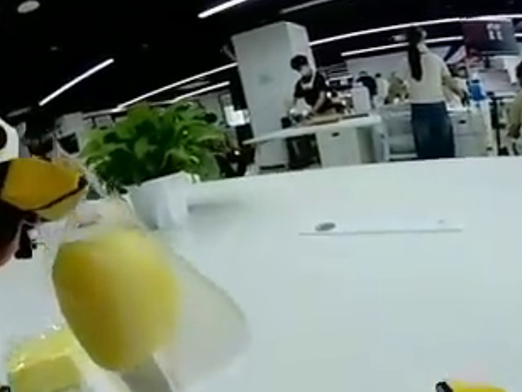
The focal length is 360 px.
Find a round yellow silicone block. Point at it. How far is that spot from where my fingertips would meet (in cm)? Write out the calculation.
Where the fingertips would meet: at (254, 379), depth ≈ 12.8 cm
Round yellow silicone block: at (114, 277), depth ≈ 15.9 cm
Forward = object depth - fingertip depth = 15.9 - 12.8 = 3.1 cm
Right of the fingertips ≈ -6.2 cm
Down from the fingertips ≈ -3.5 cm
Distance = √(forward² + right² + down²) = √(3.1² + (-6.2)² + (-3.5)²) = 7.8 cm
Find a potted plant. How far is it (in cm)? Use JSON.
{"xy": [148, 153], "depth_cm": 83.9}
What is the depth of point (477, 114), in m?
2.48
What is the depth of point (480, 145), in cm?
251.8
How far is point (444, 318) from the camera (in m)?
0.31
